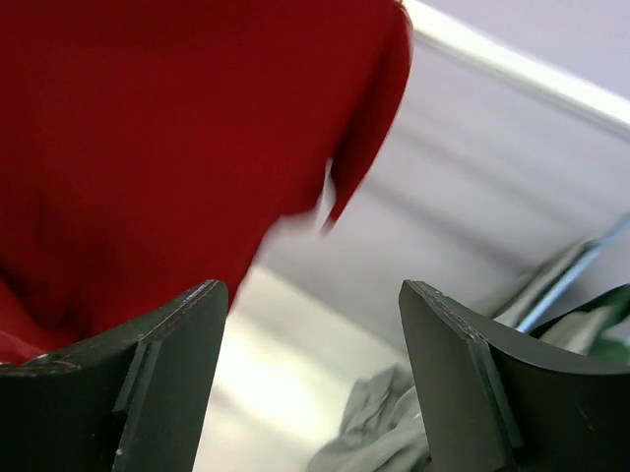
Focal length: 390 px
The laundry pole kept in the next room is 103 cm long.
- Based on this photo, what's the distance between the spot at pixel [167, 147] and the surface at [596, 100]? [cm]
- 32.8 cm
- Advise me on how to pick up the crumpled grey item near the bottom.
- Pinch a raised fold gently and lift slowly so that it doesn't snag or drag anything along with it.
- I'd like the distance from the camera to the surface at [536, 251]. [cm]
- 57.1 cm
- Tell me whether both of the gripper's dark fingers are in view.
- Yes, both are.
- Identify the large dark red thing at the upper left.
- It looks like a piece of dark red cloth, possibly a garment.
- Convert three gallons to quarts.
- Three gallons is equal to 12 quarts.
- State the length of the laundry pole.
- 103 cm
